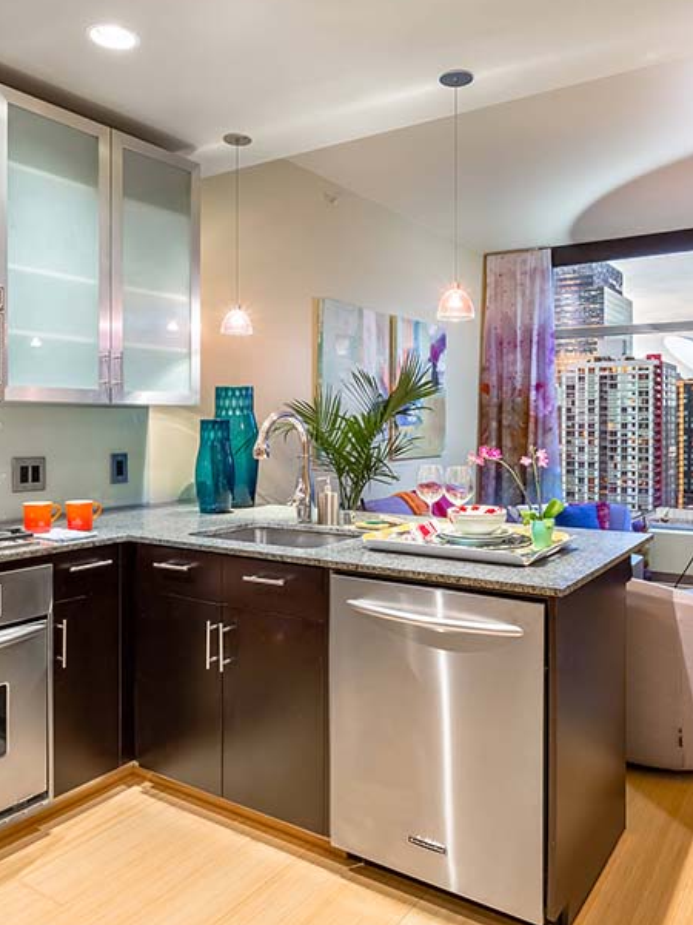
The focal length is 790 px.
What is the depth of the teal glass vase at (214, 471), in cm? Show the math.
Endpoints: (214, 417), (214, 514)
Physical size ~ 40.9 cm
Apparent size = 514 - 417 = 97 px
Depth = focal length * physical size / apparent size = 790 * 40.9 / 97 = 333.1 cm
